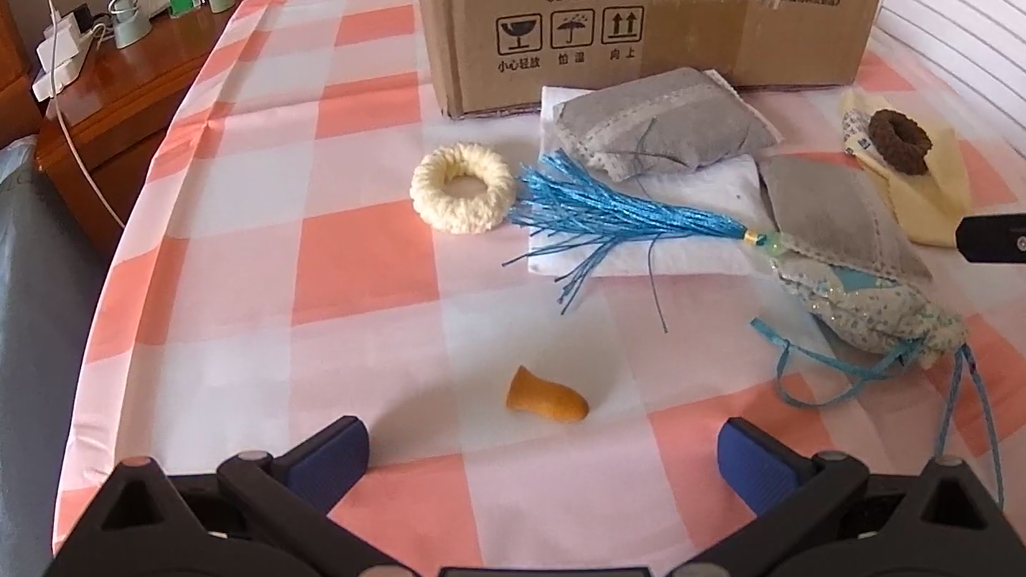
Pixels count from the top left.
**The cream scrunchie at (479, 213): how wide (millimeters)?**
That'd be about 41 mm.

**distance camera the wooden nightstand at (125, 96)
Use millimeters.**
That's 410 mm.

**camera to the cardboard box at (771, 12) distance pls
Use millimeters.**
231 mm, roughly.

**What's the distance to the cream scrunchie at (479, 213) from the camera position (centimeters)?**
Roughly 19.7 cm.

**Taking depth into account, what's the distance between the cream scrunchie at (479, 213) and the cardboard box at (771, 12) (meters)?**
I'd say 0.186 m.

